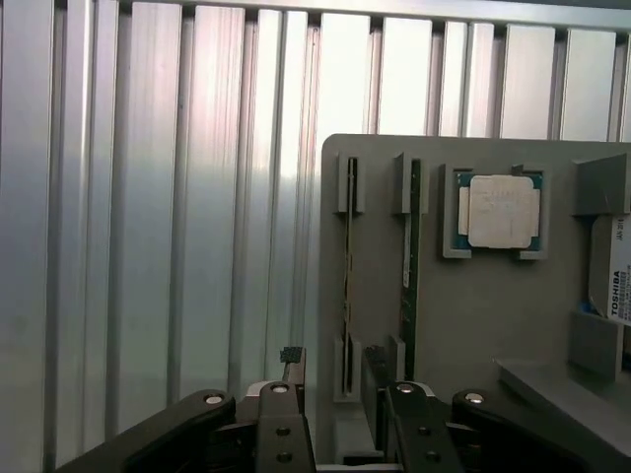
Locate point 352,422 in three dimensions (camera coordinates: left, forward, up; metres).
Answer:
(-0.024, 0.238, -0.112)

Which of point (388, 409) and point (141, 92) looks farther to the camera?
point (141, 92)

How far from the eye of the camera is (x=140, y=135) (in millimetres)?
248

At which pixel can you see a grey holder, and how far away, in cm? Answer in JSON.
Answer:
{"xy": [463, 325], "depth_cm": 24.4}

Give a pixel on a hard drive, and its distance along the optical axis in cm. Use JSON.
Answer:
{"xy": [615, 285], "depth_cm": 21.6}

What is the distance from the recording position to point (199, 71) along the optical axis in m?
0.248

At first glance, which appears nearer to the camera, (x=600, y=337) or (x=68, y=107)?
(x=600, y=337)

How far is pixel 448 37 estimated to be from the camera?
0.813 ft

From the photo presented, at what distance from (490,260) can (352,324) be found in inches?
3.75

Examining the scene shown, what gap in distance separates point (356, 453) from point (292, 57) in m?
0.239

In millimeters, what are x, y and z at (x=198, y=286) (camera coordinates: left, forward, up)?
(75, 251, -29)

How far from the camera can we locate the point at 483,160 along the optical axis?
240 millimetres

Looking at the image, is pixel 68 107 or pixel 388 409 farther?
pixel 68 107

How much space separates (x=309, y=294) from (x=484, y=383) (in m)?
0.126

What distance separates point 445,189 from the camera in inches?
9.15

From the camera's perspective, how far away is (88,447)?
25.4 cm

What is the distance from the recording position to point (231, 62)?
0.247 meters

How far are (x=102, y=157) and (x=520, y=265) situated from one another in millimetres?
275

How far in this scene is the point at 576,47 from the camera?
24.8 centimetres

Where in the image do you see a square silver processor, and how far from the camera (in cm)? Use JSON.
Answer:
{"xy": [501, 209], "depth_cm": 22.9}
